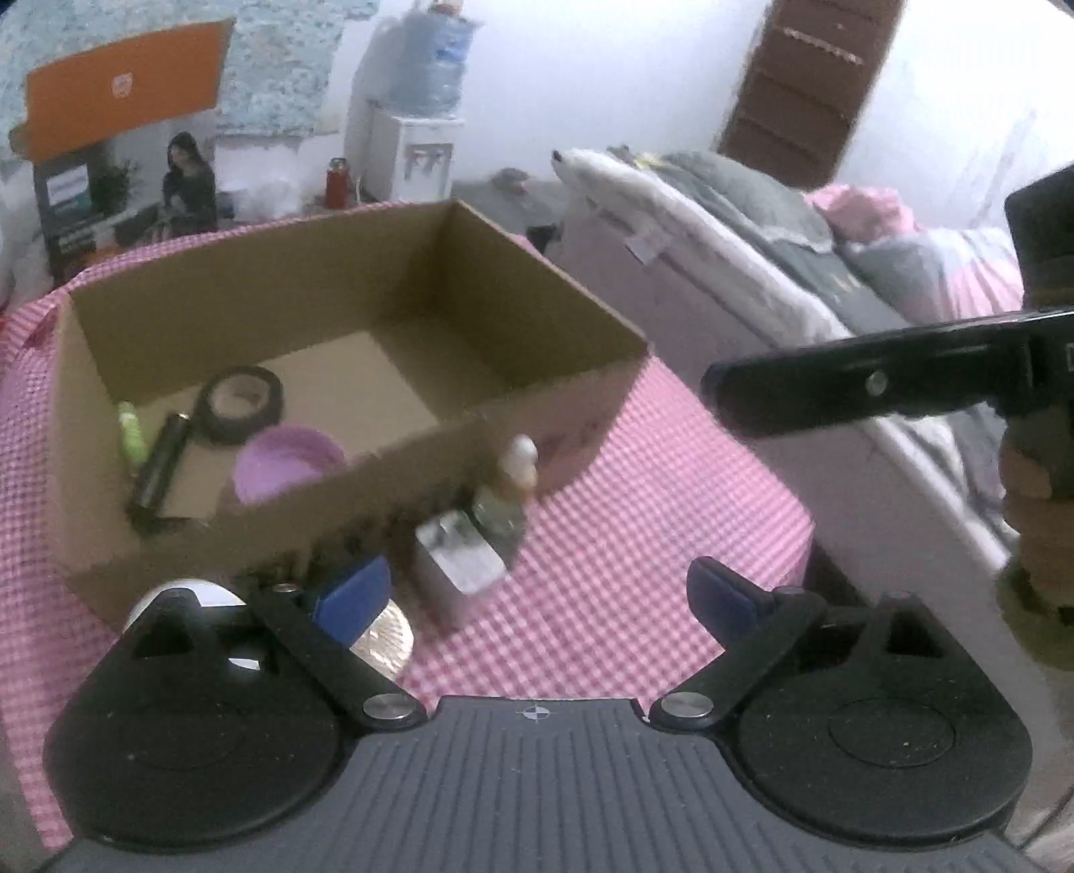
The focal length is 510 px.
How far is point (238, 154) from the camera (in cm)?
119.9
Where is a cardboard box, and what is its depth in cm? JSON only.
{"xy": [411, 332], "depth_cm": 38.7}
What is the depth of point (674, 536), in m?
0.331
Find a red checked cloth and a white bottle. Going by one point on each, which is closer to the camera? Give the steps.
Red checked cloth: pixel (591, 616), depth ≈ 27.6 cm
White bottle: pixel (497, 510), depth ≈ 23.9 cm
Depths: 23.9 < 27.6
Closer: white bottle
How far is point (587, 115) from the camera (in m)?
1.893
